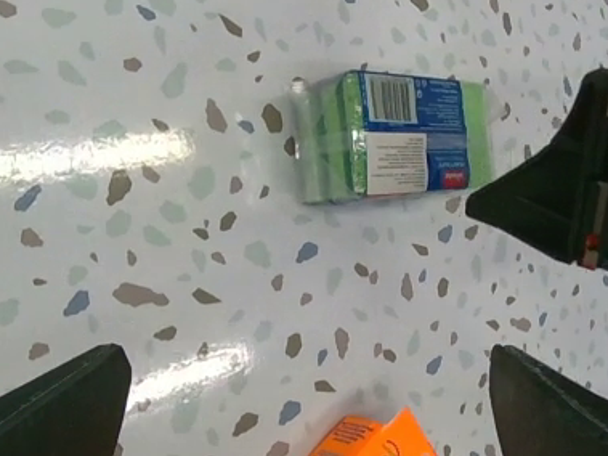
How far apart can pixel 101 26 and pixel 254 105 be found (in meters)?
0.098

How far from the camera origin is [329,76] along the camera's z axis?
0.433 metres

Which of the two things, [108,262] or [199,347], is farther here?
[199,347]

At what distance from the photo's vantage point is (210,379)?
14.40 inches

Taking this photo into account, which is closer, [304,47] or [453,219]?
[304,47]

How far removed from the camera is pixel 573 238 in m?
0.316

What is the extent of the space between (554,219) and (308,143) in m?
0.154

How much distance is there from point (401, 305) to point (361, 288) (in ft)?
0.137

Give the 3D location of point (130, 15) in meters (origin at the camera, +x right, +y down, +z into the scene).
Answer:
(-0.095, -0.117, 0.354)

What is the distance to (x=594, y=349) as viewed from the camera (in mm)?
608

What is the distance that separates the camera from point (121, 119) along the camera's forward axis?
13.64 inches

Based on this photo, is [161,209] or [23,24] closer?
[23,24]

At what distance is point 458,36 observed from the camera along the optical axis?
515mm

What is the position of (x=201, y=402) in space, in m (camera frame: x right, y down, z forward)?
(-0.059, 0.101, 0.361)

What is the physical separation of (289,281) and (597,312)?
37.9cm

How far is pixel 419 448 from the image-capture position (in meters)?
0.401

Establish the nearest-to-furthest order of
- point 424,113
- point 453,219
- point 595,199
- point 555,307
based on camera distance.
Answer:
point 595,199 → point 424,113 → point 453,219 → point 555,307

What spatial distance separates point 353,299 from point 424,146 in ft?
0.380

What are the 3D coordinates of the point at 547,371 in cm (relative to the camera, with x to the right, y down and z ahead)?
(4.6, 2.7, 11.4)

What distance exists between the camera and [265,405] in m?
0.386

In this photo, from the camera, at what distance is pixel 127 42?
0.351 metres

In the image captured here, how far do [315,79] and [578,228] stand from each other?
20.0 cm

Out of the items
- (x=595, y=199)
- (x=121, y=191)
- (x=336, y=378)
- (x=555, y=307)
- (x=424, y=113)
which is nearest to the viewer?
(x=595, y=199)
